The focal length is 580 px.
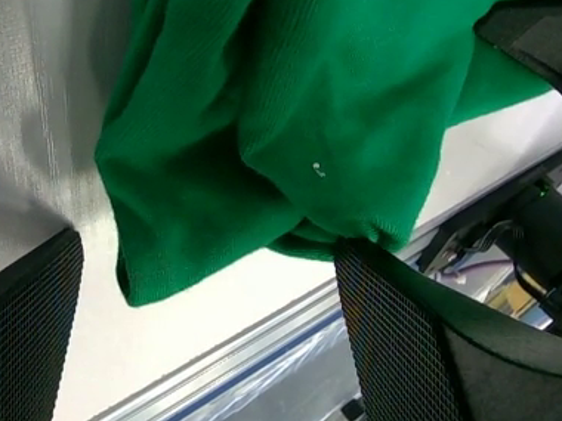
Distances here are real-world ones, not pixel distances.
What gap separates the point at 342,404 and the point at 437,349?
2.528 ft

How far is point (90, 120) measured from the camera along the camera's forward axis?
4.77 inches

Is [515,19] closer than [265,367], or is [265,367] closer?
[515,19]

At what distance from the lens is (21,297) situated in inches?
3.91

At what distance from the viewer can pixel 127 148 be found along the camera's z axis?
110 millimetres

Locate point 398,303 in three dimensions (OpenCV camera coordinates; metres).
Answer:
(0.020, 0.016, 0.105)

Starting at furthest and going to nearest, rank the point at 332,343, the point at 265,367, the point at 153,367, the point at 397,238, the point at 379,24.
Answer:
the point at 332,343 > the point at 265,367 > the point at 153,367 > the point at 397,238 > the point at 379,24

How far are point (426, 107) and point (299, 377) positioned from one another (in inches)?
14.48

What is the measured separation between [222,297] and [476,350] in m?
0.18

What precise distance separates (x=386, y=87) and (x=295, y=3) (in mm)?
54

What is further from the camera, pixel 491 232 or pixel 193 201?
pixel 491 232

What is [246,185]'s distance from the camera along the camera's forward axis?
13.3 cm

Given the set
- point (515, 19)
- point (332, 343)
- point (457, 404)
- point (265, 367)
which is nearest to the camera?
point (457, 404)

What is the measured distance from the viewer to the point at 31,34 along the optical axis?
9.6 cm

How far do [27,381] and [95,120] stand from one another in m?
0.05

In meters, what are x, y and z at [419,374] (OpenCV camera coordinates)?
(0.022, 0.026, 0.096)

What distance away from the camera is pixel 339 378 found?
2.063 feet

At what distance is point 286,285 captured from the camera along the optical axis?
0.968 feet

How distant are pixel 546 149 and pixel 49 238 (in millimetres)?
418

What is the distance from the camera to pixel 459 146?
1.025ft

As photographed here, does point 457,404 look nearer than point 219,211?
Yes

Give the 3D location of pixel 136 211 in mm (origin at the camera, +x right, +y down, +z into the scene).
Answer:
(-31, 0, 121)

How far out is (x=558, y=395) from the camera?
5.9 cm
